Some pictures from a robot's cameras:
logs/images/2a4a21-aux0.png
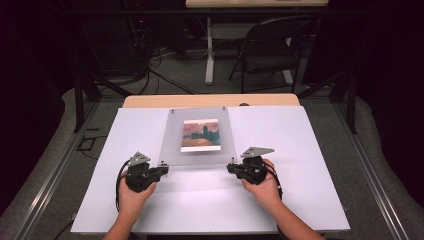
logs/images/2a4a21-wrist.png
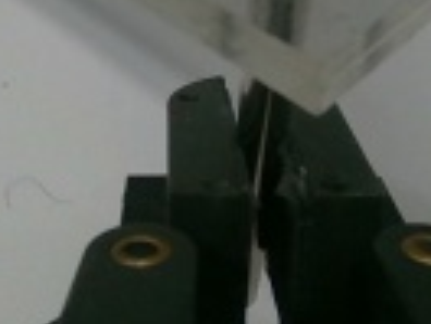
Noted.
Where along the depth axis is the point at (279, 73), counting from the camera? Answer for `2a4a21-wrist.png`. About 6.6 cm.
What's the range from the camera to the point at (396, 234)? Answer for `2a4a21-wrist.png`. About 6.8 cm.
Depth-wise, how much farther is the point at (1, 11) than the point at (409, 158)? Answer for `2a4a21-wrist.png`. About 4.3 cm.
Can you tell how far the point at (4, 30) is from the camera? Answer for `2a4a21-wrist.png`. About 18.3 cm.
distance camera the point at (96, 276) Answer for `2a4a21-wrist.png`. About 6.3 cm.
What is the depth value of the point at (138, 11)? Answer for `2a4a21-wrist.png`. About 17.8 cm.
